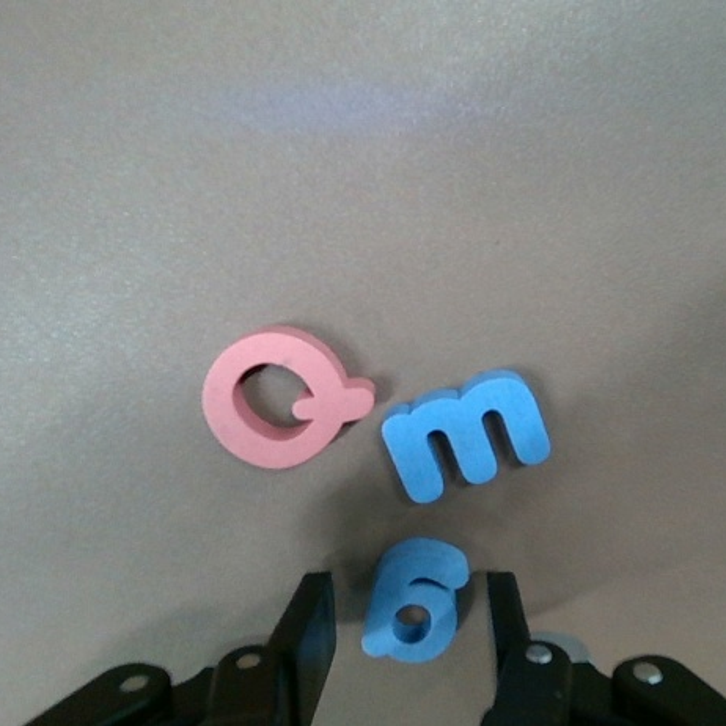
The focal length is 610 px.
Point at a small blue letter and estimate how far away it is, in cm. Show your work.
Location: (412, 599)
Opposite edges: (401, 660), (431, 540)
Size in pixels = sqrt((431 - 401)^2 + (660 - 540)^2) = 124 px
Actual size ≈ 3.4 cm
Distance = focal length * actual size / size in pixels = 610 * 3.4 / 124 = 16.7 cm
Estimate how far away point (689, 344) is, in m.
0.149
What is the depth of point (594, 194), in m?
0.138
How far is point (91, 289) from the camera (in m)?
0.140
